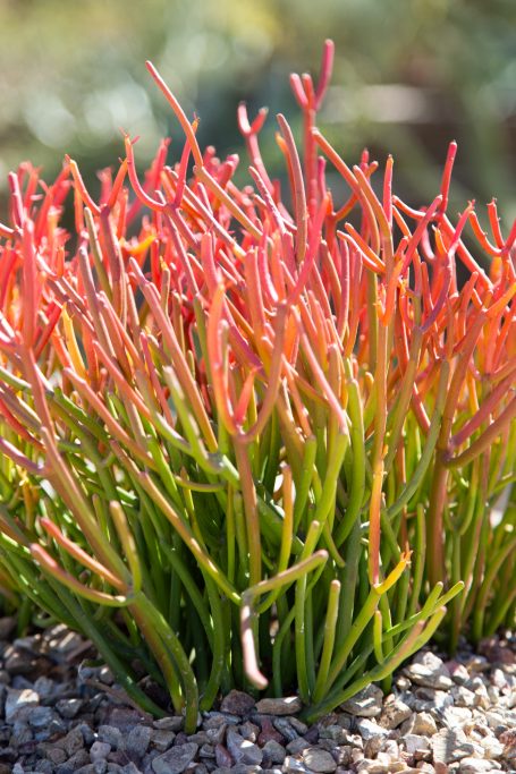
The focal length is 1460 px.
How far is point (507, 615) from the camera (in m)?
0.944
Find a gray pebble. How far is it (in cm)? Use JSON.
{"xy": [279, 706], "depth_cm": 80.2}
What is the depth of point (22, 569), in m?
0.820
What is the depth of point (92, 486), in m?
0.805
